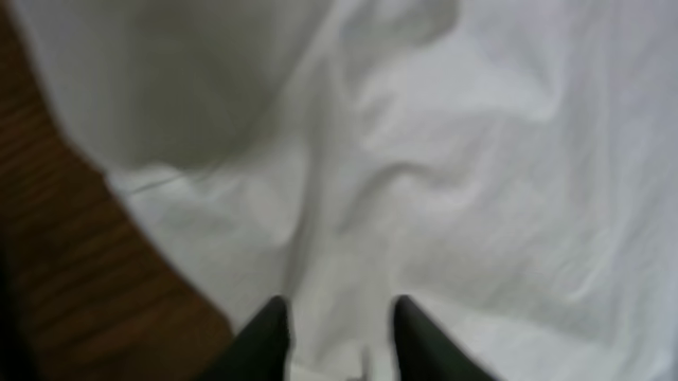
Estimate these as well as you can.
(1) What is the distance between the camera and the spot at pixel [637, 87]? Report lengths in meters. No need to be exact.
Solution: From the lens, the spot at pixel [637, 87] is about 0.19 meters away.
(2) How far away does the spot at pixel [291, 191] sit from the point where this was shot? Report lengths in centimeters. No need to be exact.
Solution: The camera sees the spot at pixel [291, 191] at a depth of 18 centimeters.
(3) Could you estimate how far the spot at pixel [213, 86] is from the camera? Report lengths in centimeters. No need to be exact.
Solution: Along the camera's viewing axis, the spot at pixel [213, 86] is 17 centimeters out.
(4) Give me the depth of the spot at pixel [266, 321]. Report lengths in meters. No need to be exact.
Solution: The range from the camera to the spot at pixel [266, 321] is 0.07 meters.
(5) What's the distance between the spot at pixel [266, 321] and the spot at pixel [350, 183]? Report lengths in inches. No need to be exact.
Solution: The Euclidean distance from the spot at pixel [266, 321] to the spot at pixel [350, 183] measures 5 inches.
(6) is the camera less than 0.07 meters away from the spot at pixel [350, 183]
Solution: nope
